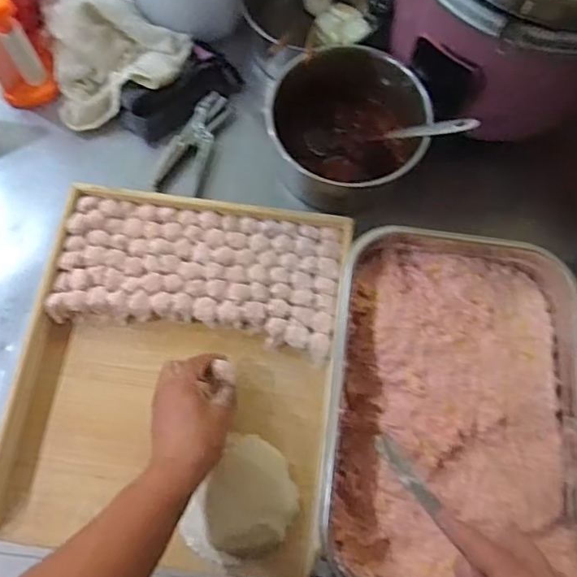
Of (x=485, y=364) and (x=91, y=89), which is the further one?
(x=91, y=89)

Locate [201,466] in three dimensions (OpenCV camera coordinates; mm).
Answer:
(-79, 158, 534)

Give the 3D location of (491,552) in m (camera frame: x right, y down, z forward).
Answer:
(0.137, 0.177, 0.410)

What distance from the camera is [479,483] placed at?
577 mm

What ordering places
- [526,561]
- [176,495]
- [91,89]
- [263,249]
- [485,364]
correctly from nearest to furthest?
[526,561] < [176,495] < [485,364] < [263,249] < [91,89]

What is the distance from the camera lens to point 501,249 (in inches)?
25.88

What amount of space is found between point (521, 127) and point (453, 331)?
291mm

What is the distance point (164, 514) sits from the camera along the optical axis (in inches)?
19.48

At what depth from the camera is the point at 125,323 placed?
0.680 metres

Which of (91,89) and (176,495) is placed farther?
(91,89)

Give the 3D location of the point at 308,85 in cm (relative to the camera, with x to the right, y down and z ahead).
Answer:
(2.5, -25.4, 69.0)

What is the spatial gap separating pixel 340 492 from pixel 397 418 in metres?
0.100

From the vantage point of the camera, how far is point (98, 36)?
2.343 ft

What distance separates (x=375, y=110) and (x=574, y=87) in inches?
9.48

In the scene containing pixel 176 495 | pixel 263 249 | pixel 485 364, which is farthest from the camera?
pixel 263 249

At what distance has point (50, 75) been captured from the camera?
2.419ft

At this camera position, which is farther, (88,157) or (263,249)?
(88,157)

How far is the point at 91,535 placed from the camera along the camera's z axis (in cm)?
44.4

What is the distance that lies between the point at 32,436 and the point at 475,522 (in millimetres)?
467

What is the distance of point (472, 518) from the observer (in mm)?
565

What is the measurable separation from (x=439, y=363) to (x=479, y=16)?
35.3cm

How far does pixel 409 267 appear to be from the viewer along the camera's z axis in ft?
2.099

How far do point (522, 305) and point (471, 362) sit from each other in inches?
3.60
